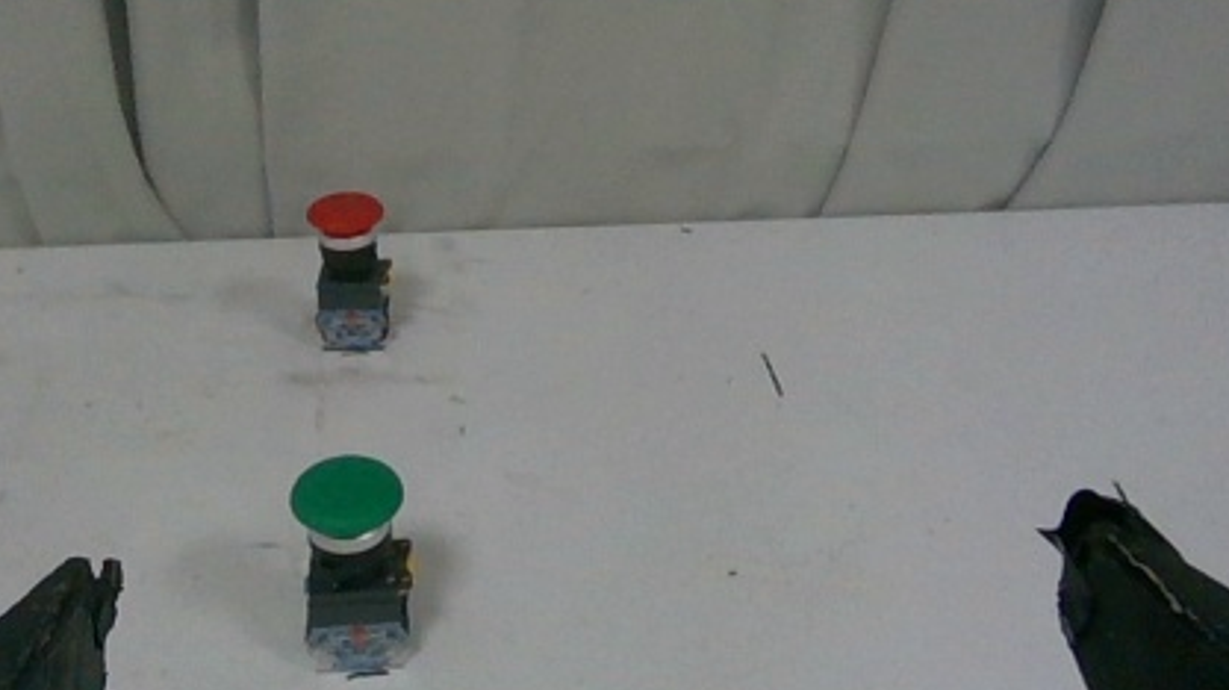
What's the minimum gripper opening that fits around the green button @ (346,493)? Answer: 3.3 cm.
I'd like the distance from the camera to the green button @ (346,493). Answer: 39.9 cm.
